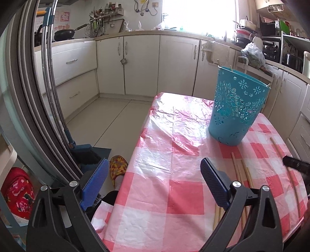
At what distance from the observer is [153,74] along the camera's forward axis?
3.701 feet

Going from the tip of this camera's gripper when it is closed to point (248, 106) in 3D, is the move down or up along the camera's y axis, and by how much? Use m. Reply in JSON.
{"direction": "up", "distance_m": 0.071}

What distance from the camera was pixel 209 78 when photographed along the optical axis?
1.015 metres

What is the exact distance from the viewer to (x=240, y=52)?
764mm

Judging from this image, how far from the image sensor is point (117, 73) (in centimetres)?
118.2

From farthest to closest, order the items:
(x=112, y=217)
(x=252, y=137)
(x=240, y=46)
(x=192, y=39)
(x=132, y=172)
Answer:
(x=240, y=46)
(x=192, y=39)
(x=252, y=137)
(x=132, y=172)
(x=112, y=217)

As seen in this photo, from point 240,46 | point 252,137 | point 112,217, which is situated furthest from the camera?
point 240,46

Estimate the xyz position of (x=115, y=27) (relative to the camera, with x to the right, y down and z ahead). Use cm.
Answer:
(-53.7, -136.8, 115.6)

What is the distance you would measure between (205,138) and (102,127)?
2.951 ft

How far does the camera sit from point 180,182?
0.169 meters

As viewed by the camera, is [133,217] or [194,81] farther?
[194,81]

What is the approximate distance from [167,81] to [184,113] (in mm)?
904

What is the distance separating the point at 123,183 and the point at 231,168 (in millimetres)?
202

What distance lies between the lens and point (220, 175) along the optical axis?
7.9 cm

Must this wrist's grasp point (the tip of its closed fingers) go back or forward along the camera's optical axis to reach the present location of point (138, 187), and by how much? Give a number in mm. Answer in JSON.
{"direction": "forward", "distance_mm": 28}

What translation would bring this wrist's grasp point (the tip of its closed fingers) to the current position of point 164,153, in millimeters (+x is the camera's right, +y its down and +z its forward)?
(20, 16, 87)

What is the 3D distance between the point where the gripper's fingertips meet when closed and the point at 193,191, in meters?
0.093

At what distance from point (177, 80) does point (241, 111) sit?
102.8 cm

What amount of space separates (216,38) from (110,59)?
1098mm

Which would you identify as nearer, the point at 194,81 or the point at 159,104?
the point at 159,104

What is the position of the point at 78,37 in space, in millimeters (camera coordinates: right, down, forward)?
(-1152, -1335, 1133)

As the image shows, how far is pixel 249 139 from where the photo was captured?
0.254 meters

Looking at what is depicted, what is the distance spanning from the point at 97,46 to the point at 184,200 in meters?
1.479

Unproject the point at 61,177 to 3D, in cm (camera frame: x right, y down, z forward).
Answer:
(-28.1, 15.7, 25.4)

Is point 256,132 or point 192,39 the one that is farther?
point 192,39

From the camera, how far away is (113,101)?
1.336 meters

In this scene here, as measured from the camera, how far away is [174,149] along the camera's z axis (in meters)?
0.228
